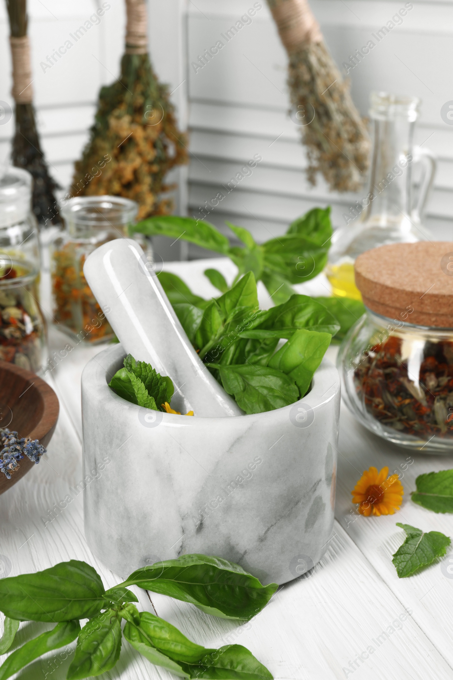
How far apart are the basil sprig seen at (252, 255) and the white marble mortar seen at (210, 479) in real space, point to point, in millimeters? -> Approx. 235 millimetres.
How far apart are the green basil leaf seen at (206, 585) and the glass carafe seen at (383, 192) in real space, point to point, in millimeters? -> Approx. 385 millimetres.
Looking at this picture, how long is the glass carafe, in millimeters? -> Approx. 154 millimetres.
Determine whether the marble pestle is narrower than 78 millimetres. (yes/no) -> Yes.
